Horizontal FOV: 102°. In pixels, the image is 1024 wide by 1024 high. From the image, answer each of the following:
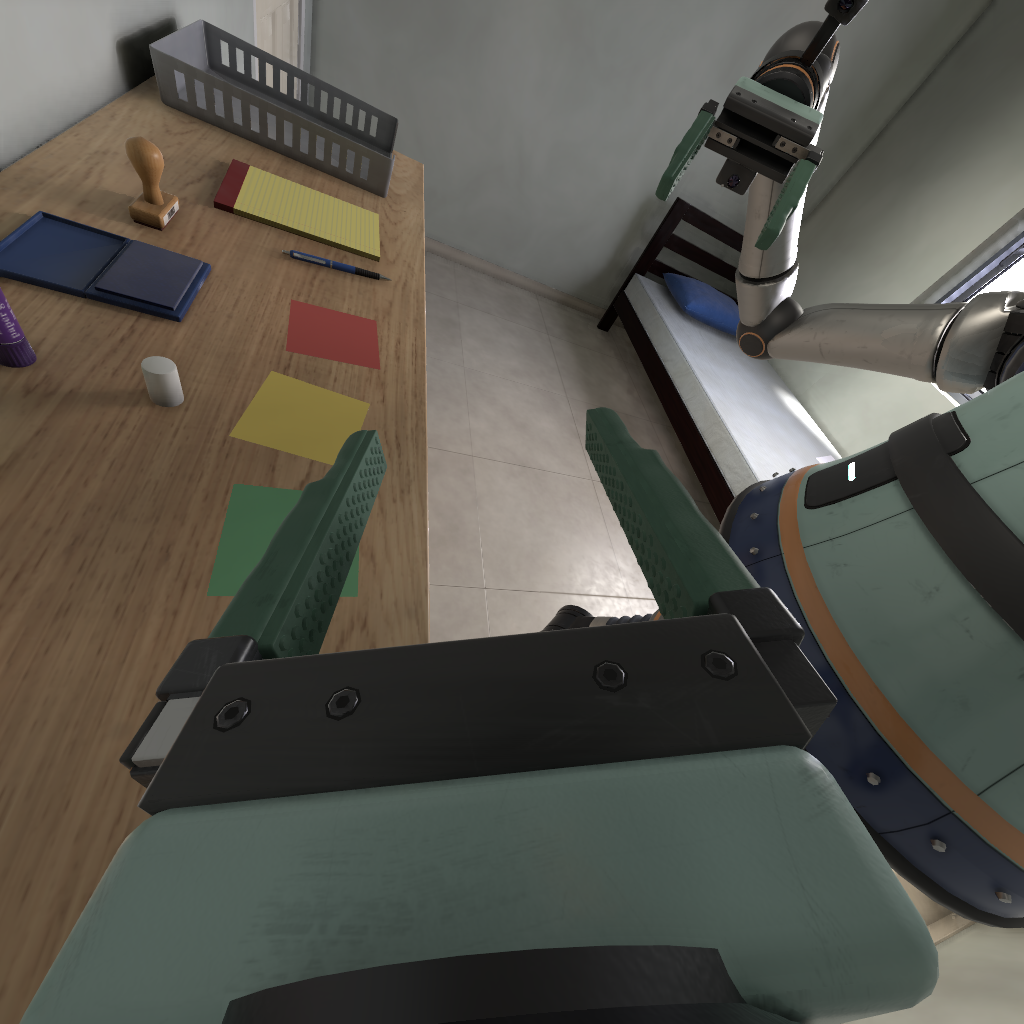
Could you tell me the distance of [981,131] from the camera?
78.45 inches

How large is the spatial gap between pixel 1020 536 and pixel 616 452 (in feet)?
0.887

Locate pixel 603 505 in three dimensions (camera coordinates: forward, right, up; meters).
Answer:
(1.899, 0.420, 0.030)

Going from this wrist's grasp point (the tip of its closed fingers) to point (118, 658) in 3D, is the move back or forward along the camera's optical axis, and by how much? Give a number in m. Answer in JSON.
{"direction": "forward", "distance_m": 0.087}

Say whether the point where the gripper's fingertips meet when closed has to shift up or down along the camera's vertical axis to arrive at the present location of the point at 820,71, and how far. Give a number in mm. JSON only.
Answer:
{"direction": "up", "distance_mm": 355}

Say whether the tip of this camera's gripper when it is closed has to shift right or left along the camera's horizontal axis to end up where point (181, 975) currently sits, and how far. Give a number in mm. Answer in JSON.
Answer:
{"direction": "left", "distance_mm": 18}

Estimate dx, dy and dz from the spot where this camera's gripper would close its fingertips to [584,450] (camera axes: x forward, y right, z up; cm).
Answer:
(191.9, 37.6, 28.0)

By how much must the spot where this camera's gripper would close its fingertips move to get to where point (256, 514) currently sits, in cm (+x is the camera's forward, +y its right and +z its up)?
(17.1, -19.7, -3.1)

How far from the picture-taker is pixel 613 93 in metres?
2.124

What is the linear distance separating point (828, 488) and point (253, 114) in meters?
1.077

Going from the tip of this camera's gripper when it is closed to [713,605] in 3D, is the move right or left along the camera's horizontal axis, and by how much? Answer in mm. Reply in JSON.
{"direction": "right", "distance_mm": 49}

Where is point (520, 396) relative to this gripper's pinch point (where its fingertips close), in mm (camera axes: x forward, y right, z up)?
(1958, 55, 563)

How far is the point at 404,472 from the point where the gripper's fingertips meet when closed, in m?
0.278

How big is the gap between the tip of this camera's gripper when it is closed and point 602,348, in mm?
2983

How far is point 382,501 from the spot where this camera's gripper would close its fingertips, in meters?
0.255

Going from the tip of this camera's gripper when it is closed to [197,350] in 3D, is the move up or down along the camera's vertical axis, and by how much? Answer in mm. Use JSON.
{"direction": "up", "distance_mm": 129}

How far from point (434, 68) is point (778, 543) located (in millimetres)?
2758

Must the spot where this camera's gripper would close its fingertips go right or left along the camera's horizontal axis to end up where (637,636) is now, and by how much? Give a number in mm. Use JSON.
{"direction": "right", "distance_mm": 30}

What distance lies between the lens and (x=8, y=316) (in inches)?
11.88

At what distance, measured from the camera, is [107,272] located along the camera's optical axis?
15.72 inches
